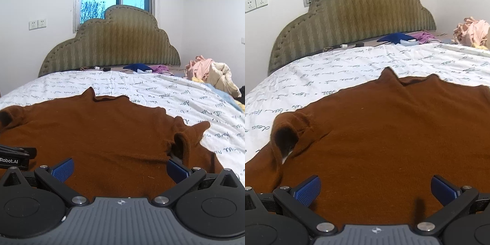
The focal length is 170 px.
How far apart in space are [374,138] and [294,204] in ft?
0.580

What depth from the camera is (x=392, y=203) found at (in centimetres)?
15.7

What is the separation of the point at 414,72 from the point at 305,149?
369mm

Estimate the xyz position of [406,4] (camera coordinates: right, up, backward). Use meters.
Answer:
(0.409, 1.324, -1.525)

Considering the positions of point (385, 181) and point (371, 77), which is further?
point (371, 77)

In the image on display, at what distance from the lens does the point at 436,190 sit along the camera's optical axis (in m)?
0.120

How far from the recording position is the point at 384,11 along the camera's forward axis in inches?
54.66

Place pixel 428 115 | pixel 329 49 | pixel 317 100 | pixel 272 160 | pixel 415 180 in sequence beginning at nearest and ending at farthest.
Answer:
pixel 415 180 < pixel 272 160 < pixel 428 115 < pixel 317 100 < pixel 329 49

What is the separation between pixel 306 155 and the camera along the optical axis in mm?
227

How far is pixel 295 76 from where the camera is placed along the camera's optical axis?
516 millimetres

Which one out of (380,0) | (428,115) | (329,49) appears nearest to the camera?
(428,115)

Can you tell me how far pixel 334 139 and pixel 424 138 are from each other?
0.132m

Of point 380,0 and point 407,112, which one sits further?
point 380,0

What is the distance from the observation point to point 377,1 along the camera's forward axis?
4.241 ft

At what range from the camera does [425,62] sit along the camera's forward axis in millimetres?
539

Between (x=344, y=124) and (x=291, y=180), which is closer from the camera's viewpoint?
(x=291, y=180)

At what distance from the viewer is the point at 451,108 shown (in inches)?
11.30

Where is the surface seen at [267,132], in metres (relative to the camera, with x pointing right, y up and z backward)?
(-0.190, -0.015, -0.285)

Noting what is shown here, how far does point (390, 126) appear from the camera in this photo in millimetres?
261

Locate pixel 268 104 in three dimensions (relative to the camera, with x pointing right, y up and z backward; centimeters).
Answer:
(-24.6, 4.9, -37.4)

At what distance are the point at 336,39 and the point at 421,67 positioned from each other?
3.180 ft

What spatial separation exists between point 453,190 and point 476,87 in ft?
1.159

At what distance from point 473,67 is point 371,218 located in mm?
545
